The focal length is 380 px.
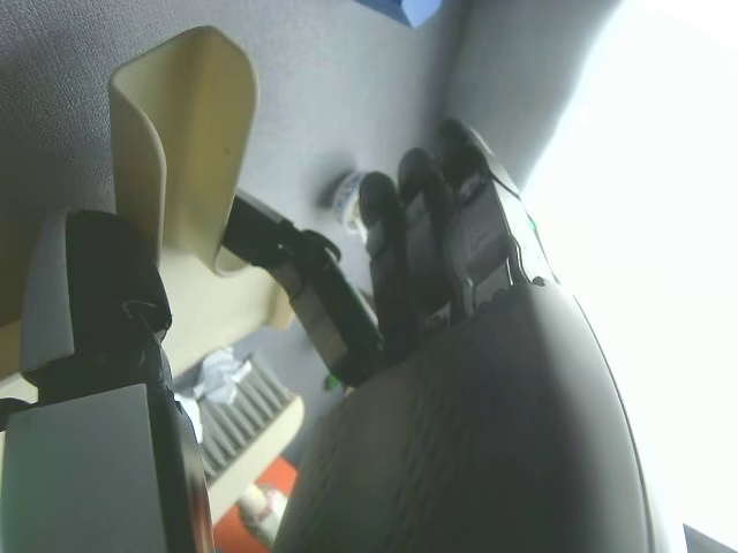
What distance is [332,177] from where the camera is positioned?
24.2 cm

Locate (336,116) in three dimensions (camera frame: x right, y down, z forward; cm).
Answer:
(-3.2, -9.8, 20.9)

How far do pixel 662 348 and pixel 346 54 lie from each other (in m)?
0.39

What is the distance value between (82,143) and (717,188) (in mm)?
356

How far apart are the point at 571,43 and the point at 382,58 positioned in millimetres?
117

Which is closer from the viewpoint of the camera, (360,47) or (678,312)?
(360,47)

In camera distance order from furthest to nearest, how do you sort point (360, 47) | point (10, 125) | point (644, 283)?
point (644, 283) → point (360, 47) → point (10, 125)

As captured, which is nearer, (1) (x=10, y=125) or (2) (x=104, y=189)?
(1) (x=10, y=125)

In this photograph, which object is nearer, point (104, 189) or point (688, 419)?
point (104, 189)

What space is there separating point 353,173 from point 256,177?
2.97 inches

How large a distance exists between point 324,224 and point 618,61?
213 millimetres

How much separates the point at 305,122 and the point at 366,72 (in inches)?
1.88

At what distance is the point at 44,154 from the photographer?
0.11 metres

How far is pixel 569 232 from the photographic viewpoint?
0.34m

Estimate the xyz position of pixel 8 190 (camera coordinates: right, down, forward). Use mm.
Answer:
(-111, -30, 106)

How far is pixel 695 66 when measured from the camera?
0.22 m

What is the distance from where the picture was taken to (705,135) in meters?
0.24

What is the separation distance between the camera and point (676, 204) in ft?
0.93

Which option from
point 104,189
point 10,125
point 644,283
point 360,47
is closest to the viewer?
point 10,125

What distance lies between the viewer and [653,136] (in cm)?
25.7

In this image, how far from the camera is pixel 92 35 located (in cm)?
10.1

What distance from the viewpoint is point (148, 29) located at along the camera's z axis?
0.364 ft

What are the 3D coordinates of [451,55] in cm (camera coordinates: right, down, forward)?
(4.0, -17.0, 27.0)
